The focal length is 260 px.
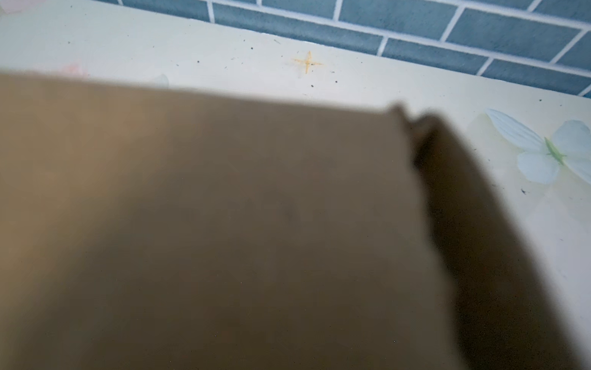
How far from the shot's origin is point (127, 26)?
29.1cm

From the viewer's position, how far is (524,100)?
0.971 feet

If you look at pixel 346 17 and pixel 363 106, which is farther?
pixel 346 17

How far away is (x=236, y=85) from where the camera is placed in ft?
0.858

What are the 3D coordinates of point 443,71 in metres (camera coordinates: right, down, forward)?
(0.164, -0.117, 0.306)

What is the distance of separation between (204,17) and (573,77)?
1.485 ft

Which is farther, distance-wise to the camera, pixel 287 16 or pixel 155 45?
pixel 287 16

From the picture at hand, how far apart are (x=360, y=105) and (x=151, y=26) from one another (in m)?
0.248

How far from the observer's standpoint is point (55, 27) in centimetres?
27.7

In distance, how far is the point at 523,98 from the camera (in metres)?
0.298

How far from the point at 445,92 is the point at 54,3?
45.0 cm

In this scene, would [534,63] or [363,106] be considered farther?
[534,63]

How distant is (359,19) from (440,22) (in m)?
0.086

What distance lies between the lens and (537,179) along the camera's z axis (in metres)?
0.243

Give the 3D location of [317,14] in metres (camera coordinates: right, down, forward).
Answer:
(0.025, -0.186, 0.319)

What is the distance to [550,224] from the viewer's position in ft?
0.719

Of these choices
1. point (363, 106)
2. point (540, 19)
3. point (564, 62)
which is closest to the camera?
point (363, 106)

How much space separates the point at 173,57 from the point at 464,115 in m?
0.304

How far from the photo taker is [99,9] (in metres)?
0.300

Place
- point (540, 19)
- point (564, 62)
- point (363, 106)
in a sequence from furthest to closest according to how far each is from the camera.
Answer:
1. point (564, 62)
2. point (540, 19)
3. point (363, 106)

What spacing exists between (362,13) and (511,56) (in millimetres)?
178

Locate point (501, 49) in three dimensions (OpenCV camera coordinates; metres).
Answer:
(0.233, -0.143, 0.316)

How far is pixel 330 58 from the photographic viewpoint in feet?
0.974
